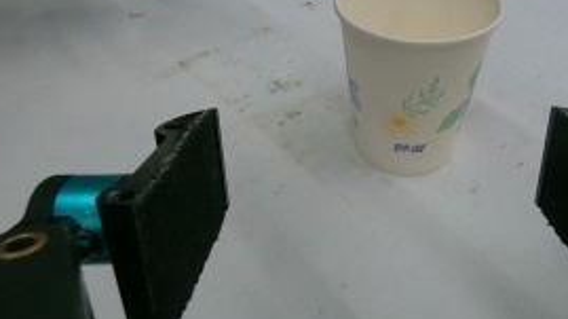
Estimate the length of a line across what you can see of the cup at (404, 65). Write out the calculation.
True size ≈ 5.7 cm
Edge pixels: (346, 45), (471, 88)
Size in pixels = √((471 - 346)² + (88 - 45)²) = 132 px
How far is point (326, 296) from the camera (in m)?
0.182
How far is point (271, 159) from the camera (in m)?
0.239
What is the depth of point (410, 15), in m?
0.228
